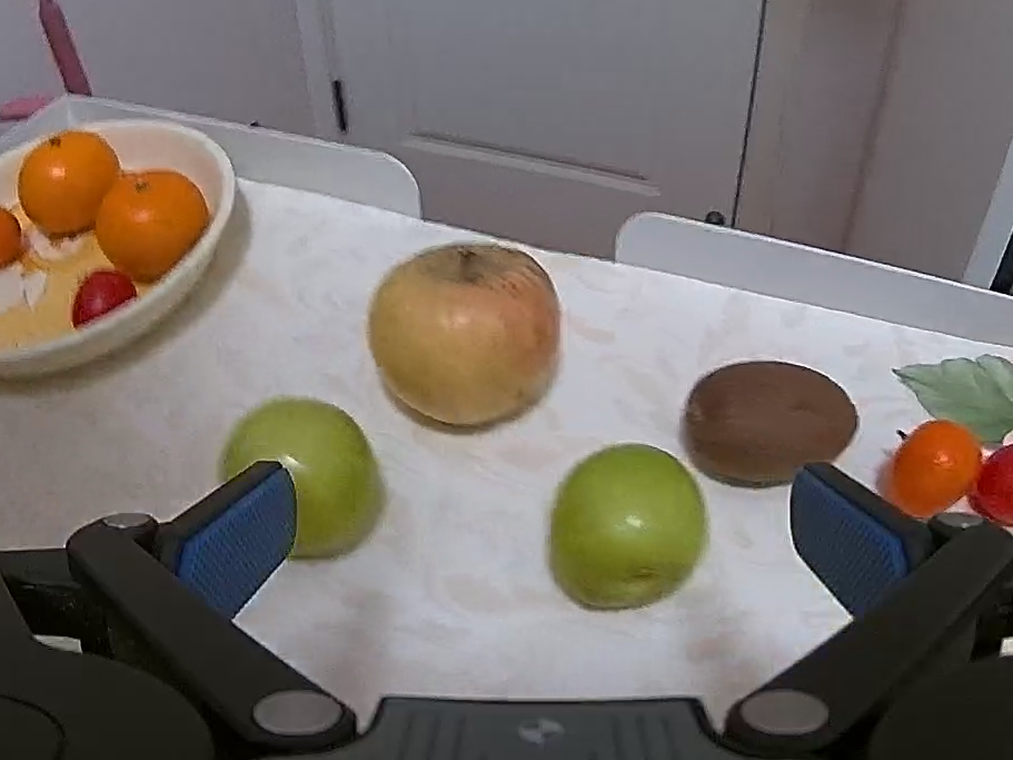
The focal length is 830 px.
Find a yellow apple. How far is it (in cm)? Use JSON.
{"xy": [466, 333], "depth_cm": 29.4}
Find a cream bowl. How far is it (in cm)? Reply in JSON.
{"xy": [194, 272], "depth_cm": 36.2}
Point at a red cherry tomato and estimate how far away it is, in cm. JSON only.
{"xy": [105, 296], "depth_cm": 34.5}
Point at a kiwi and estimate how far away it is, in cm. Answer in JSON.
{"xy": [770, 424], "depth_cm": 28.8}
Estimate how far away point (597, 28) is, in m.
1.28
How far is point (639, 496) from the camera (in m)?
0.25
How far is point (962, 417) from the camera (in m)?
0.33
